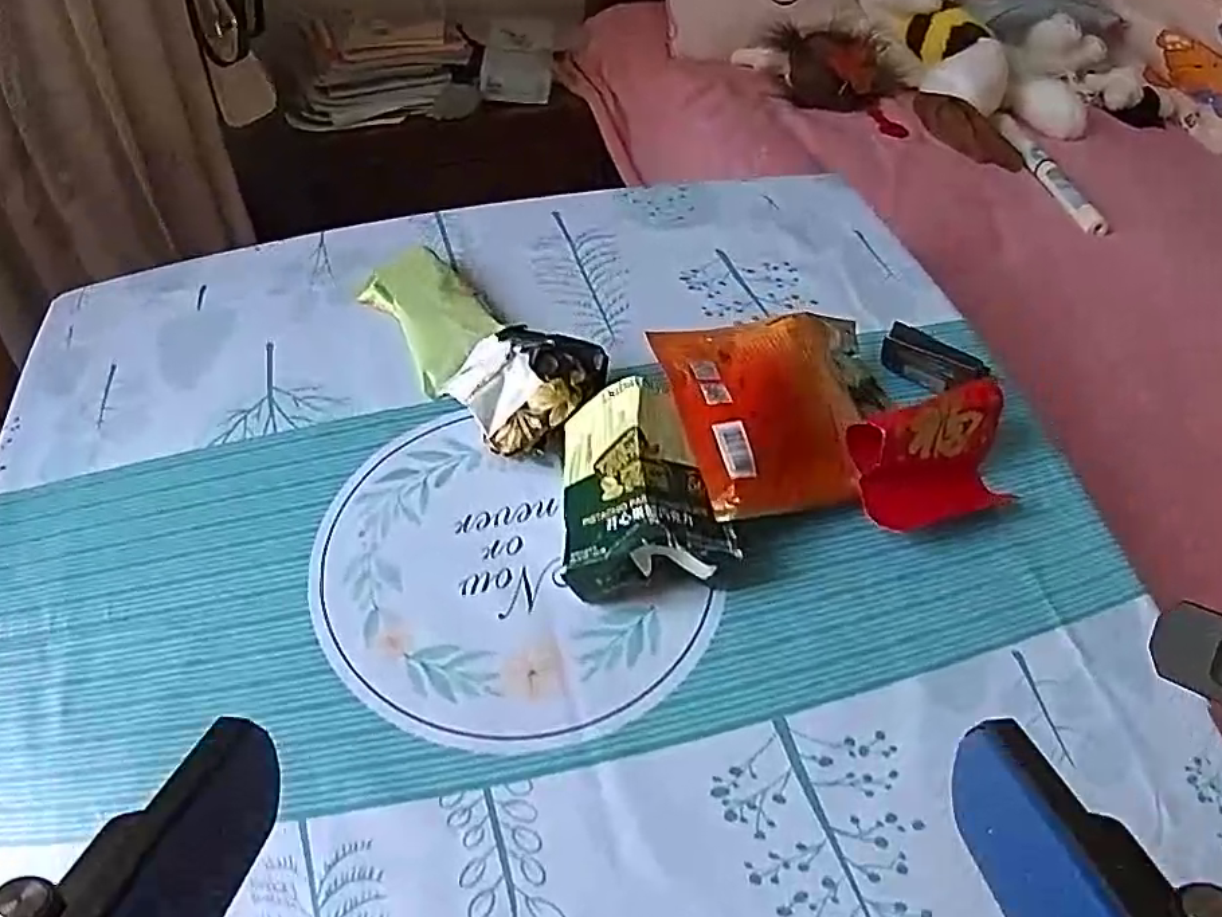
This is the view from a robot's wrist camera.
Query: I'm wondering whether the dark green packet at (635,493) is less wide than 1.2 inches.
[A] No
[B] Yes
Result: [A] No
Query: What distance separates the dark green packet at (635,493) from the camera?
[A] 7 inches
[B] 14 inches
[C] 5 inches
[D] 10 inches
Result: [B] 14 inches
